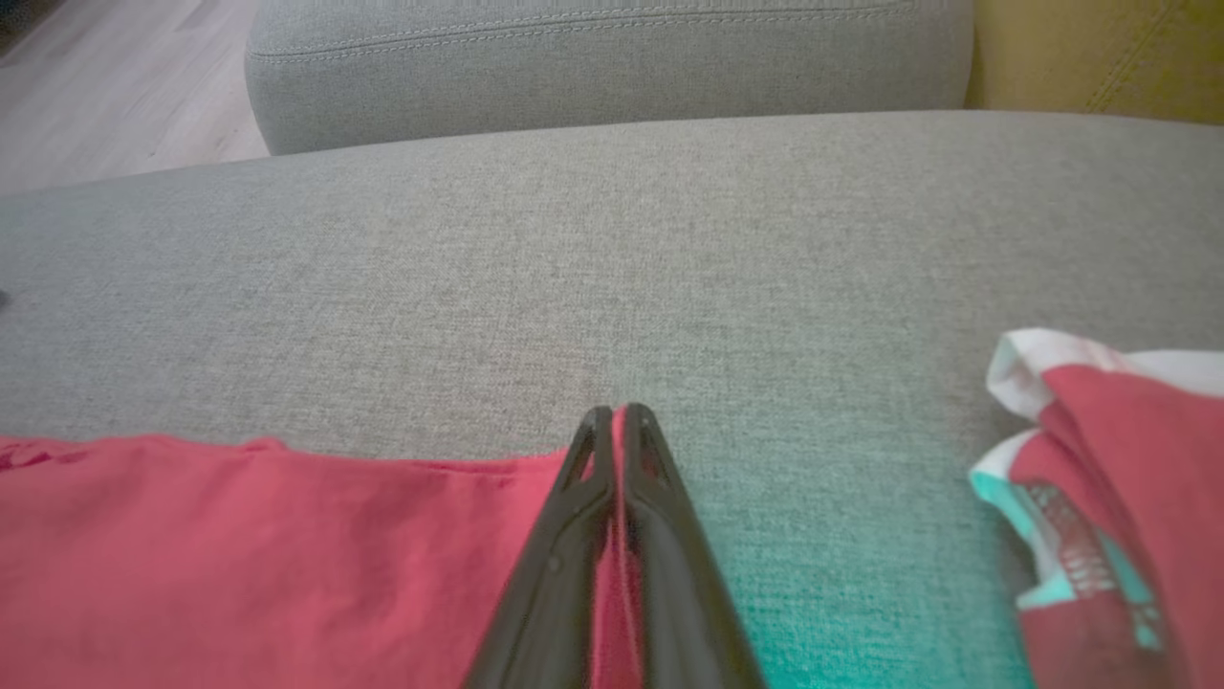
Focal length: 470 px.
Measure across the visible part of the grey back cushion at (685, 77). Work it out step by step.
Actual span ≈ 51.9 cm
Edge pixels: (246, 77), (967, 77)
Span in the image = 967 - 246 = 721 px
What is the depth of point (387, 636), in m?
0.089
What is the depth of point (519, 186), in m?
0.171
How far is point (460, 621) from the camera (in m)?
0.090
